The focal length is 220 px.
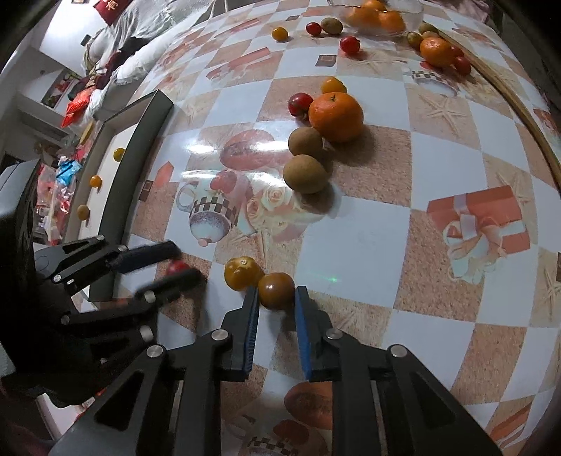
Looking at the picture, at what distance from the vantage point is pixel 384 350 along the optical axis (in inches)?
2.78

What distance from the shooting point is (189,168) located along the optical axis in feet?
0.627

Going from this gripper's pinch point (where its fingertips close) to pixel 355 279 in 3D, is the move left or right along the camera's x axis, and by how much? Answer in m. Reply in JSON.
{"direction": "right", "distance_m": 0.047}

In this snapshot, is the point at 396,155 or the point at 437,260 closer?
the point at 437,260

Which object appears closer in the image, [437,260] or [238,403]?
[437,260]

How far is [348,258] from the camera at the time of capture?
12.6cm

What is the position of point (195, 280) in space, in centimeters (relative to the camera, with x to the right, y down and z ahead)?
(-6.1, 3.1, 15.6)

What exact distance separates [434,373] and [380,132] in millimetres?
172

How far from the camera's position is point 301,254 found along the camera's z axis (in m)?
0.138

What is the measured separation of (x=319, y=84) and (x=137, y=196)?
0.234 metres

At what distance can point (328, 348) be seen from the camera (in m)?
0.074

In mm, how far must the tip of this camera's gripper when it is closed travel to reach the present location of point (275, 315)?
15

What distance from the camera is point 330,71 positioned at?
15.8cm

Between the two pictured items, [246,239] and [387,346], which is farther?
[246,239]

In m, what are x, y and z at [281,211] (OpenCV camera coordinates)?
(0.004, -0.019, 0.148)

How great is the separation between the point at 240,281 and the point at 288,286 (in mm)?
31

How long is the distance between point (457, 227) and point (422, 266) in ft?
0.123

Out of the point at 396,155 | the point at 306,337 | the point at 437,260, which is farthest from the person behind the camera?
the point at 396,155

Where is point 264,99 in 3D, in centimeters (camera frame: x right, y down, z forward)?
(-1.1, -13.5, 17.6)

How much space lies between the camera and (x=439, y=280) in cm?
10.2

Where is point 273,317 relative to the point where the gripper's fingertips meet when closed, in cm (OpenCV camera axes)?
(-0.2, 1.5, 0.7)

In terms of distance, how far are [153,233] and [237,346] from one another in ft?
0.557

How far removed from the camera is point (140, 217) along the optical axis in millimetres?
209

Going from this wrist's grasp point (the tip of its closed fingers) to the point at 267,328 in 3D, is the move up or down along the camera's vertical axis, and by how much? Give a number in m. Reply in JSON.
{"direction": "down", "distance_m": 0.023}

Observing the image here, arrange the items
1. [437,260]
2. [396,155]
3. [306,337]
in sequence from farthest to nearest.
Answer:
[396,155] > [437,260] > [306,337]

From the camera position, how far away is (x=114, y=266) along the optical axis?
13.0 centimetres

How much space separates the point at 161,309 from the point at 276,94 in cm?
23.0
